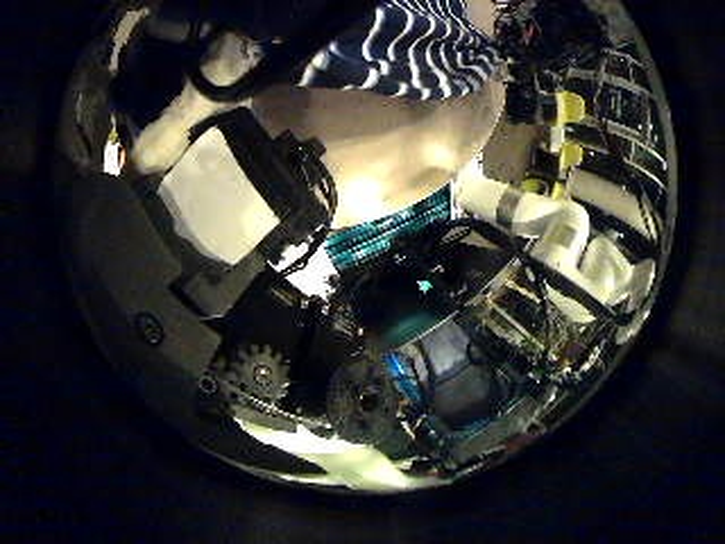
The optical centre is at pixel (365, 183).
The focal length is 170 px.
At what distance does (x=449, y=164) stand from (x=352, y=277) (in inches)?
12.73

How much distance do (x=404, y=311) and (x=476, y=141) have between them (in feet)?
1.226

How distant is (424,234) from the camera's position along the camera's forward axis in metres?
0.415

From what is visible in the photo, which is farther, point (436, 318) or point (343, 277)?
point (343, 277)

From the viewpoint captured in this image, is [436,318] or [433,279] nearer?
[436,318]

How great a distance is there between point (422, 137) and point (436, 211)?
0.737ft

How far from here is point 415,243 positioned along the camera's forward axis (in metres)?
0.408

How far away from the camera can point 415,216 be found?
38.8 cm

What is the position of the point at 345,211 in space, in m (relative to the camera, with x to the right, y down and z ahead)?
(-0.029, 0.042, 0.250)

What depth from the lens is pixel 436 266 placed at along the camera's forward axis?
29.9cm

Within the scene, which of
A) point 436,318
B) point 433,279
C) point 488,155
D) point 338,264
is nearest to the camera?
point 436,318

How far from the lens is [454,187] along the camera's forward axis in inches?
15.54

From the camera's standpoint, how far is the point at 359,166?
0.238 m

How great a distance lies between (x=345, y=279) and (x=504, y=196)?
396mm

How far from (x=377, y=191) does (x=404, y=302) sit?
0.251 m

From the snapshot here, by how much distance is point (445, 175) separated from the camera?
301mm

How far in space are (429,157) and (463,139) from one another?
0.092 m

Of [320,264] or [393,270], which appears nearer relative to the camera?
[320,264]

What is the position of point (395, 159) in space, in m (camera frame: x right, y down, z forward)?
(0.046, -0.036, 0.256)

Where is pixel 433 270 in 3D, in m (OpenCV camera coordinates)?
(0.131, 0.167, 0.292)

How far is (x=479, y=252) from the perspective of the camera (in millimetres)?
363

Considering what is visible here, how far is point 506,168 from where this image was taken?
165.2 centimetres

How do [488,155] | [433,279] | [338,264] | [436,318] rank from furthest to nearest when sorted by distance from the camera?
[488,155], [338,264], [433,279], [436,318]
